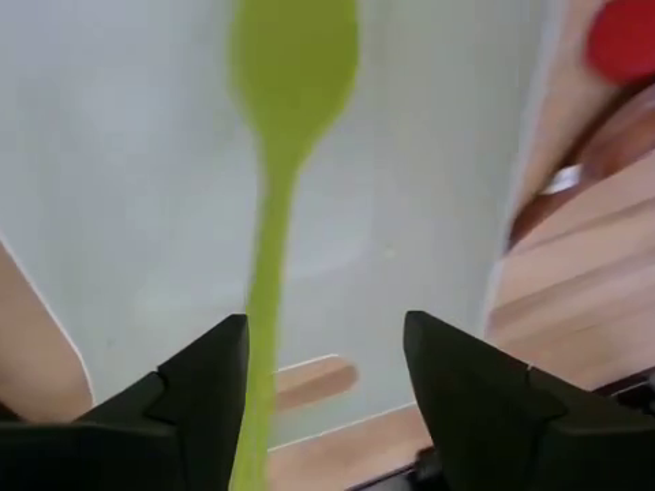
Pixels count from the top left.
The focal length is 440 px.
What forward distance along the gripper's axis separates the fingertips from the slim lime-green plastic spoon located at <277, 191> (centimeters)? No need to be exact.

10

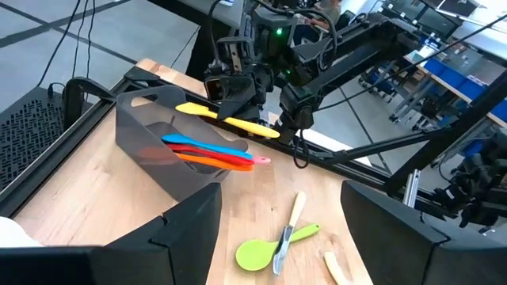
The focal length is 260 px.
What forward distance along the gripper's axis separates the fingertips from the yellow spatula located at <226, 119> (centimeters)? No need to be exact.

27

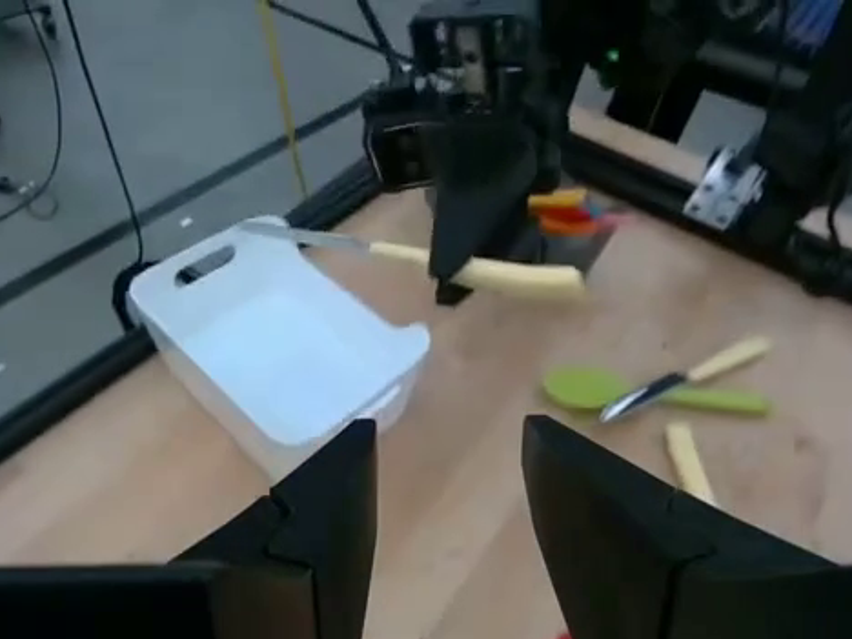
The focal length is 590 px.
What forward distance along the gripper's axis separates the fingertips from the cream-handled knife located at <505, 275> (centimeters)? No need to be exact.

17

